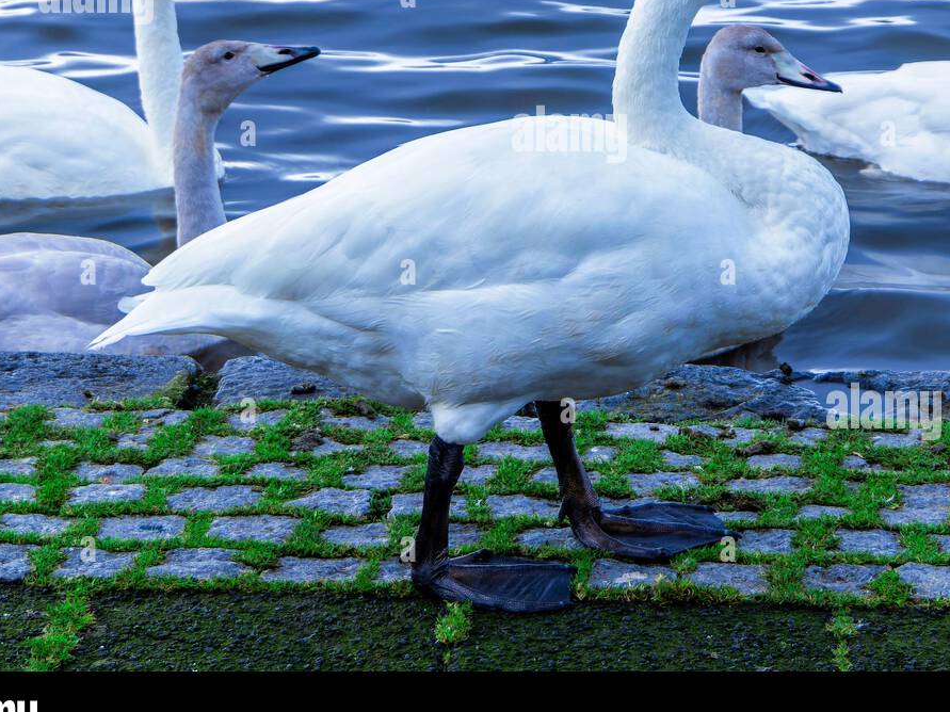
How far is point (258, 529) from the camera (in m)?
5.336
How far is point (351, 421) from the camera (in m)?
6.324
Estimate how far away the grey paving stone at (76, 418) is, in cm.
623.4
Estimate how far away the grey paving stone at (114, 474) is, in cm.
577.3
